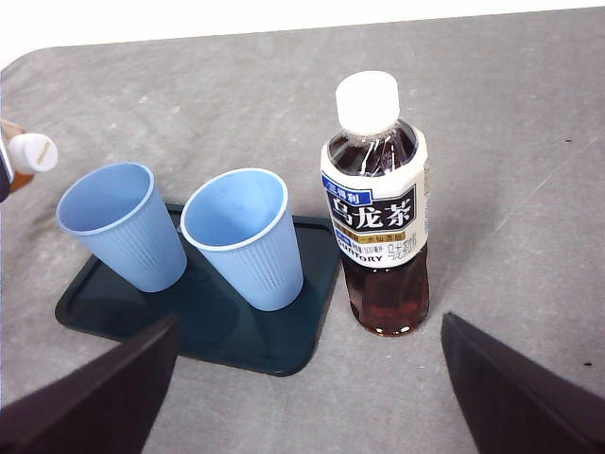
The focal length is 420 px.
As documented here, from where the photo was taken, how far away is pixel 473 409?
0.336ft

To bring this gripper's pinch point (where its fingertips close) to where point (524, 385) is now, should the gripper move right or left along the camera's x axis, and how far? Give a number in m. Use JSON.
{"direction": "right", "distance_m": 0.040}

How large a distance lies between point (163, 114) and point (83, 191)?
295mm

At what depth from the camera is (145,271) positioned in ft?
1.267

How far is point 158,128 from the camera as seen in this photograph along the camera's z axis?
0.618 metres

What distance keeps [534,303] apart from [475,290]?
0.044 metres

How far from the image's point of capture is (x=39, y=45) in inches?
35.40

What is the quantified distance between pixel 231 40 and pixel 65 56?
36.3 centimetres

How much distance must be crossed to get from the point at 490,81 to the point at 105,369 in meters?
0.561

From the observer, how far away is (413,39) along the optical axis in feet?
2.102

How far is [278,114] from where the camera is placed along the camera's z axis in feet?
1.910

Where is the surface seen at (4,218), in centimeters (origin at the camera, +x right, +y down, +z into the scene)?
(-39.0, -0.8, 54.4)

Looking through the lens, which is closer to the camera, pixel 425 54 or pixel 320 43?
pixel 425 54

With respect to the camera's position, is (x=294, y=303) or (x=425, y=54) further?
(x=425, y=54)

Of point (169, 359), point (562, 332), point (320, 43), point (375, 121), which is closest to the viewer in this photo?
point (169, 359)

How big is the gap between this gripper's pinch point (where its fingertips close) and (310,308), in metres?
0.251

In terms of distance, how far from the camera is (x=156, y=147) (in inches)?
23.11

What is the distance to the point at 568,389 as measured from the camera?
0.263ft

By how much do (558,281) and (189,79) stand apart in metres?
0.596

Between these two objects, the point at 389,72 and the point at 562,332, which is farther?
the point at 389,72

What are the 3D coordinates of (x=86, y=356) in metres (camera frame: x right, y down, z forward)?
(-0.203, 0.119, 0.388)

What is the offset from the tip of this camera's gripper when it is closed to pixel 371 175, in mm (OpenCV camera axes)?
(31, -55, 96)

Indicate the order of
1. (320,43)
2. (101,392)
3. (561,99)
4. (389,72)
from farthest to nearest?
1. (320,43)
2. (389,72)
3. (561,99)
4. (101,392)

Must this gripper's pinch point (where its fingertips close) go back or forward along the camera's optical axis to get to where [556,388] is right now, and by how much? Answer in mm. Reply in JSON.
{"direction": "back", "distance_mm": 43}

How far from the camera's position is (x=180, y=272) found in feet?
1.376

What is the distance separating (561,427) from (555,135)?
459 millimetres

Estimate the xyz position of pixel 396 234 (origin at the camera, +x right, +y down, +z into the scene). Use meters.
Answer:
(0.050, 0.005, 0.246)
